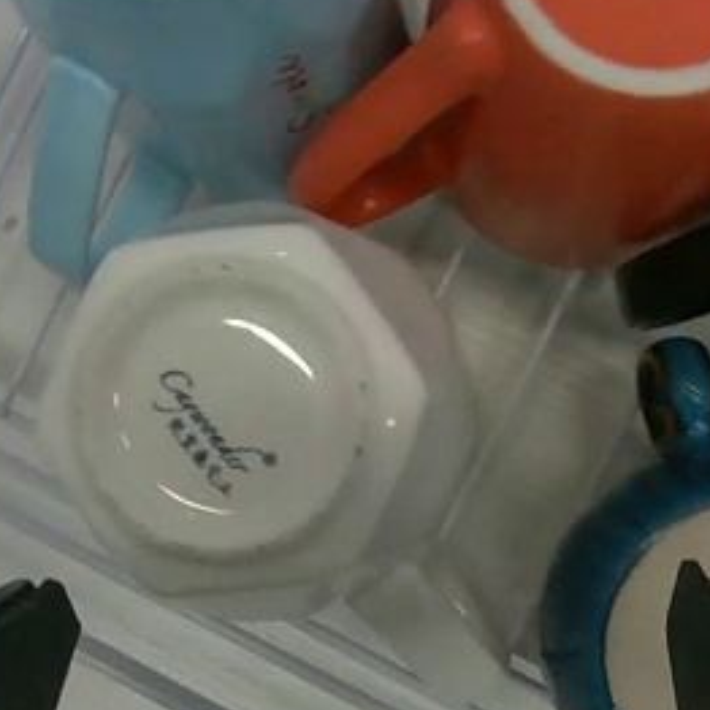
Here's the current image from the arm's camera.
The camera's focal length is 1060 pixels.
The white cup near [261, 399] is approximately 6.9 centimeters in width.
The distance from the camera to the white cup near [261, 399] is 16.1 centimeters.
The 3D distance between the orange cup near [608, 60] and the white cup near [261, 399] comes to 7.8 centimeters.
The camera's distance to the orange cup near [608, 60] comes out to 16.9 centimeters.
